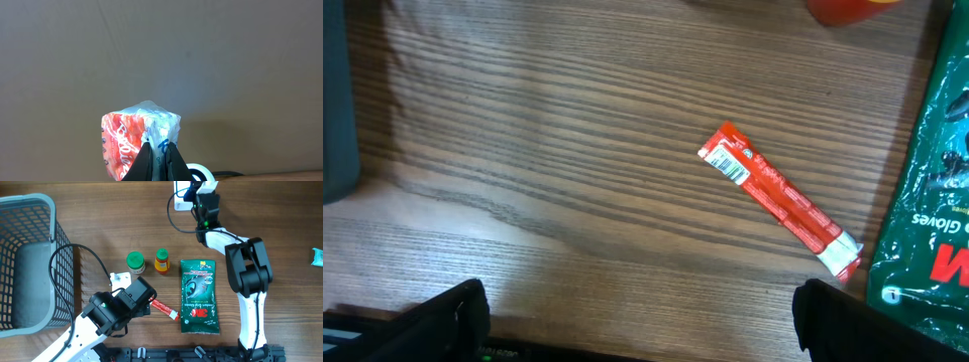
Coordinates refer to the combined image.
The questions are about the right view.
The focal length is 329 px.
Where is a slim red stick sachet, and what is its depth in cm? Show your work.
Location: (780, 205)
Endpoints: (711, 136), (857, 266)
Apparent size = sqrt((857 - 711)**2 + (266 - 136)**2) = 195 px
True size ~ 14.9 cm
Depth = focal length * true size / apparent size = 329 * 14.9 / 195 = 25.1 cm
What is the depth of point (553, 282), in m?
0.26
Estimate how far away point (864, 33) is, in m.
0.24
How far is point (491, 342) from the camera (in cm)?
26.9
